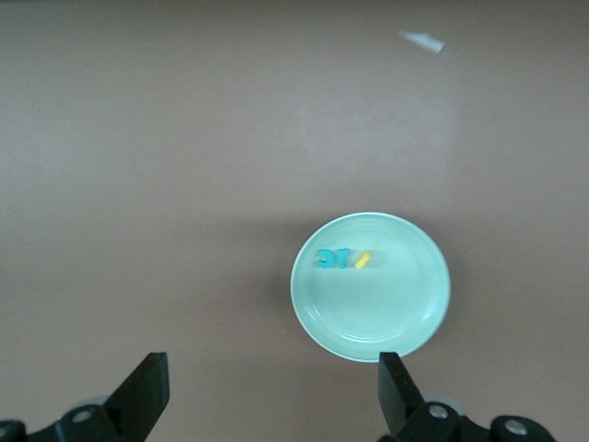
On which side, left or right, of the fingers is the green plate at <405, 322>? Tell me briefly.
Easy: right.
Estimate how much forward motion is left before the fingertips draw even with the green plate at <405, 322>. I need it in mm. Roughly is fine. Tell me briefly.
Around 295 millimeters to go.
